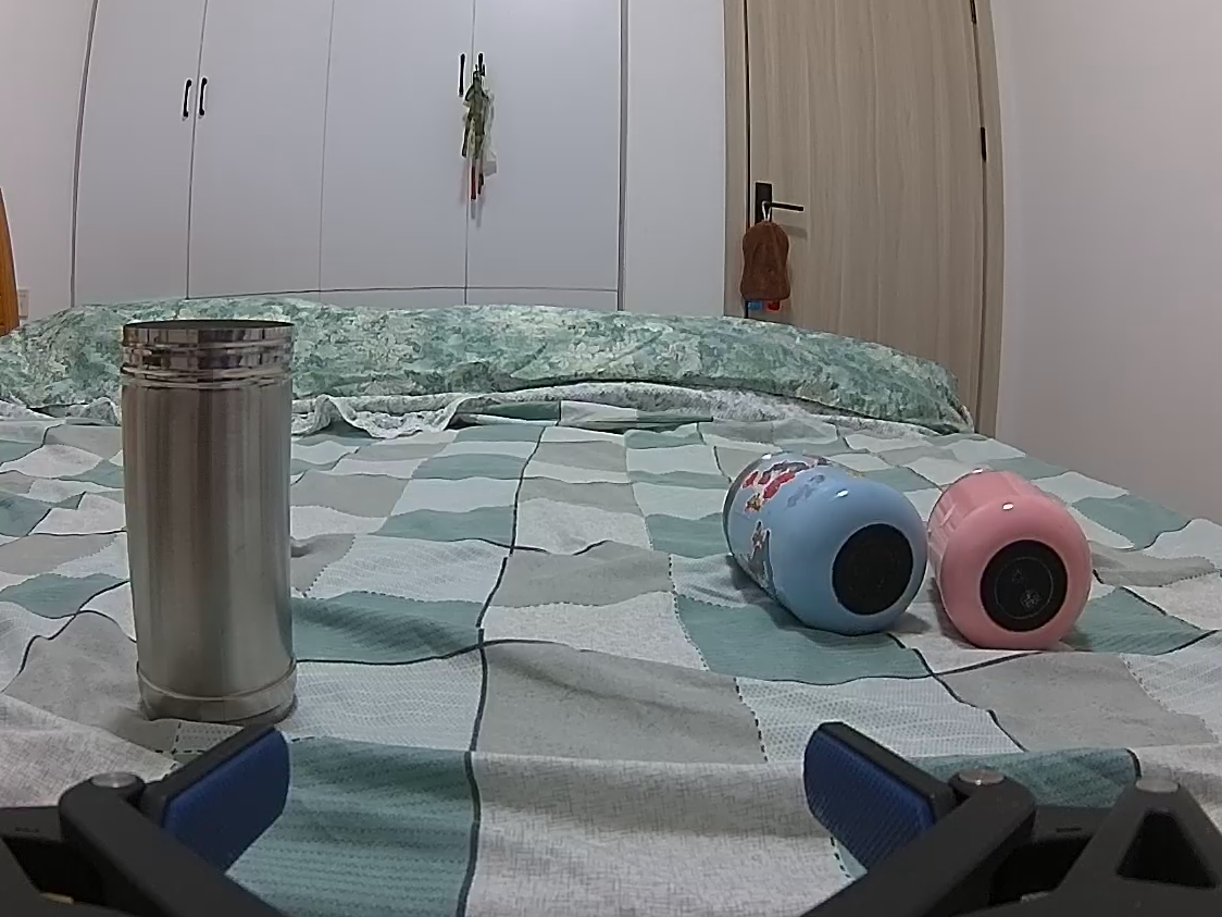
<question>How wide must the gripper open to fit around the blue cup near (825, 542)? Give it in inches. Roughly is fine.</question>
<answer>around 3 in</answer>
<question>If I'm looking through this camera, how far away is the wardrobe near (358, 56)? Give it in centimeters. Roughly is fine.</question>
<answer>around 206 cm</answer>
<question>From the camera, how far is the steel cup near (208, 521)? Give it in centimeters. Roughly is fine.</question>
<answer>around 26 cm</answer>
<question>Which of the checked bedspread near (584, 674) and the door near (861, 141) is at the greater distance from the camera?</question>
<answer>the door</answer>
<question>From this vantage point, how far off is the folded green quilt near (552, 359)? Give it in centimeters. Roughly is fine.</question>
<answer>around 111 cm</answer>
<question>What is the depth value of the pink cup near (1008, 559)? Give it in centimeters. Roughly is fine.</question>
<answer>around 34 cm</answer>
